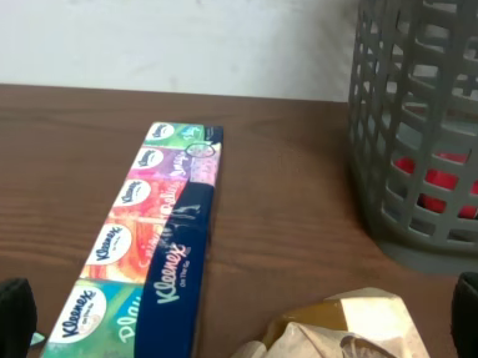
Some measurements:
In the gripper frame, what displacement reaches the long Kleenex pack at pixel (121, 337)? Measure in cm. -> 5.4 cm left, 10.2 cm down, 7.6 cm forward
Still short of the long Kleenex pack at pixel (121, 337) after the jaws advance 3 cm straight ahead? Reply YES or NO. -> YES
